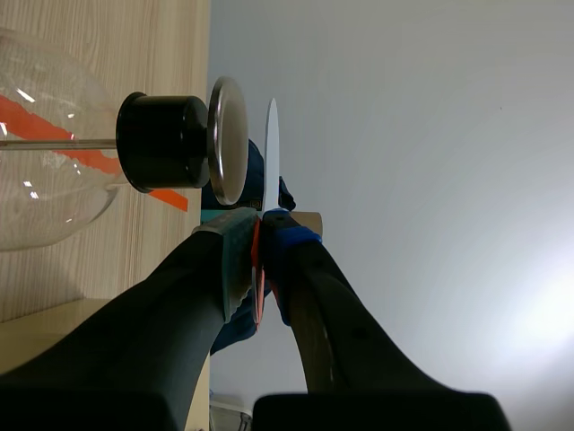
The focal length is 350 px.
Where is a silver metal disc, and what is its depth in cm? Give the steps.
Location: (230, 138)
Edge pixels: (227, 76), (227, 204)
Span in pixels = 204 − 76 = 128 px
Actual span ≈ 4.9 cm
Distance = focal length × actual span / span in pixels = 350 × 4.9 / 128 = 13.4 cm
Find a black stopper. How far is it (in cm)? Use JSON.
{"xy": [161, 142], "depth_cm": 12.4}
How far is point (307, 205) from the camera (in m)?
1.228
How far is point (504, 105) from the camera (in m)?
1.019
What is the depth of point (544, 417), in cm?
201.4
